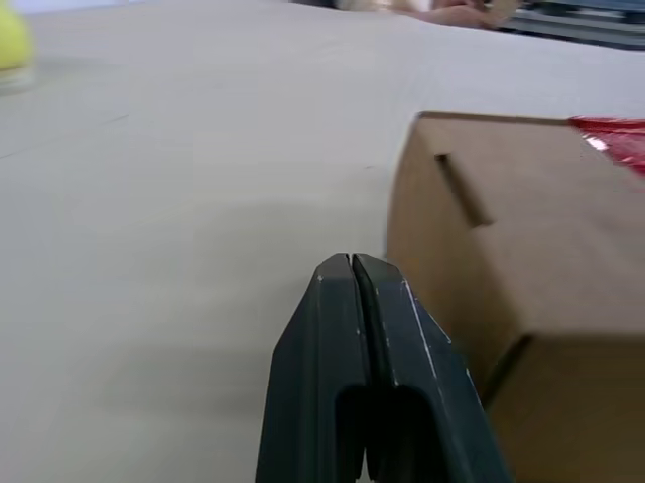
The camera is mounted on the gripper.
So how far is the spot at pixel [493, 381] from the spot at pixel [589, 181] (centimeters)? -> 7.1
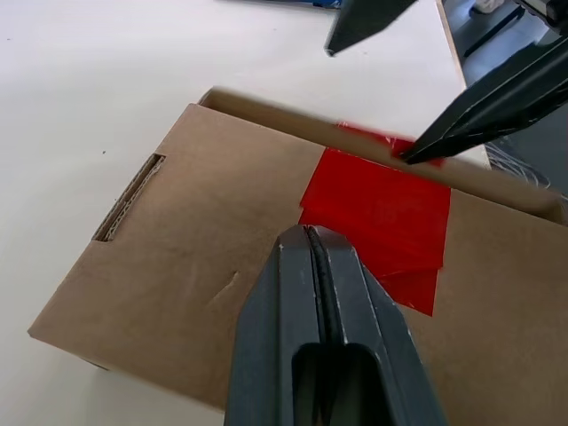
So how far is the spot at pixel [321, 255] from the spot at pixel [343, 180] (centimeters)? -> 5.0
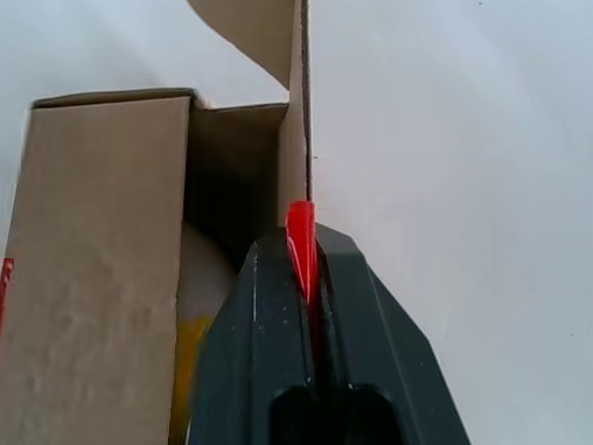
So how far is the spot at pixel [96, 98] from the spot at pixel [148, 104] (centimeters)? -> 1.5
